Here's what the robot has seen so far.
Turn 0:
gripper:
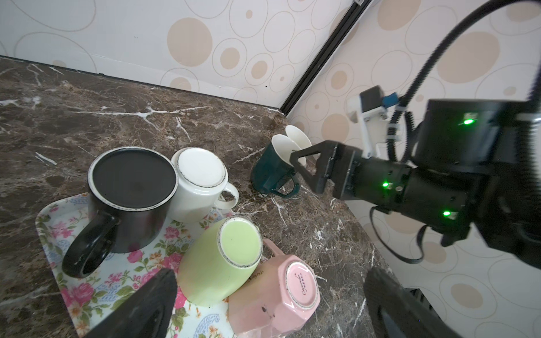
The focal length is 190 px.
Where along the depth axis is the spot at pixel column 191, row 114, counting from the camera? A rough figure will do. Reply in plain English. Estimated at 46 cm.
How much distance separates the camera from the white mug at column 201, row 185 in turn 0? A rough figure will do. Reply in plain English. It's 26 cm away.
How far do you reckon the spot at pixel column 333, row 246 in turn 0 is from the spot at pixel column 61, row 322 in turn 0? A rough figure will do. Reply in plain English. Looks like 45 cm.
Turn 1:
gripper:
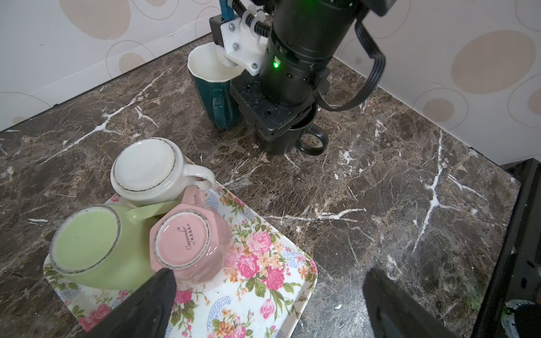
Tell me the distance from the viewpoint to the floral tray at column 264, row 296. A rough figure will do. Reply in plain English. The depth is 25 cm.
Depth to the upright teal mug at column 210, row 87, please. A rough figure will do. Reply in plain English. 27 cm or so.
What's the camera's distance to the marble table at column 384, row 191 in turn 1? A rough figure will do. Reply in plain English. Roughly 33 cm from the viewpoint.
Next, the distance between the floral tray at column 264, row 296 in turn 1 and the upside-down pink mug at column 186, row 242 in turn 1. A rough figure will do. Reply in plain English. That's roughly 14 cm.
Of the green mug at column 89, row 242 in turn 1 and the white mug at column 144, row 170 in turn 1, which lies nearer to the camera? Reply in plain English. the green mug
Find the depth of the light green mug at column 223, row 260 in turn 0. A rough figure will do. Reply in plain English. The depth is 20 cm.
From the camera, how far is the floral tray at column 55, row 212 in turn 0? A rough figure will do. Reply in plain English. It's roughly 22 cm from the lens.
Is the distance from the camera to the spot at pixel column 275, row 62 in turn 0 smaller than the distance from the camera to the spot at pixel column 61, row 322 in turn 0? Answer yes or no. no
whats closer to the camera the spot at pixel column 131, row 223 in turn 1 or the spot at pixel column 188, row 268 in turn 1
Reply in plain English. I'd say the spot at pixel column 188, row 268 in turn 1.
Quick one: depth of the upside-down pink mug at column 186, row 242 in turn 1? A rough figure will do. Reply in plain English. That's 17 cm.
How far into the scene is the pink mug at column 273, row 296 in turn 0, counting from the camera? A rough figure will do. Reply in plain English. I'd say 21 cm.
